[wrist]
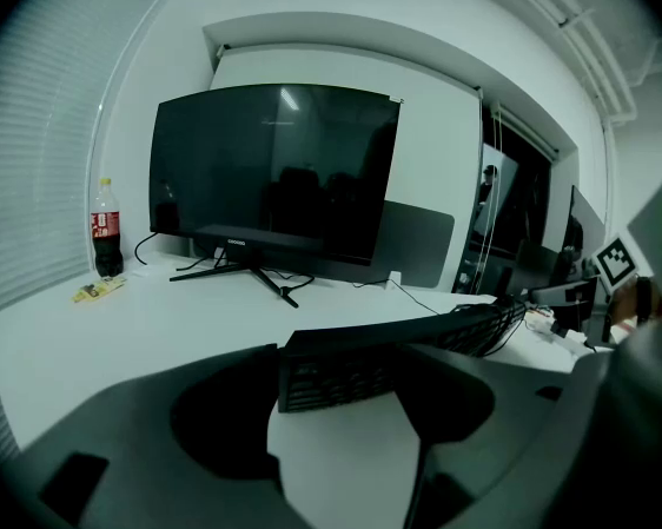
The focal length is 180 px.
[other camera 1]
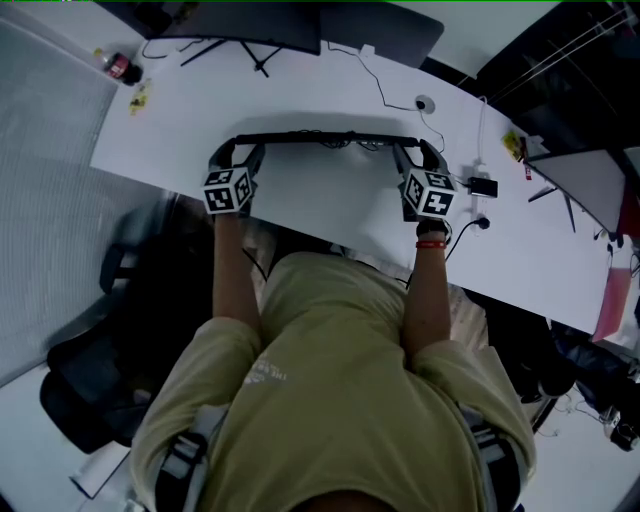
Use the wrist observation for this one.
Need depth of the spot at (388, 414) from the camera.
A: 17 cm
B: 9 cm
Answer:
A
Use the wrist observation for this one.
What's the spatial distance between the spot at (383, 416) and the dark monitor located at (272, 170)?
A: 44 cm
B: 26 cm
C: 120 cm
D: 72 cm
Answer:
A
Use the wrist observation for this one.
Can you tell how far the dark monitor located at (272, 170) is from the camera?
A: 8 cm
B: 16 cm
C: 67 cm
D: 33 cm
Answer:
D
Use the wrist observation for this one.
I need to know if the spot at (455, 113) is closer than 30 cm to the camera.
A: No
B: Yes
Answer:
A
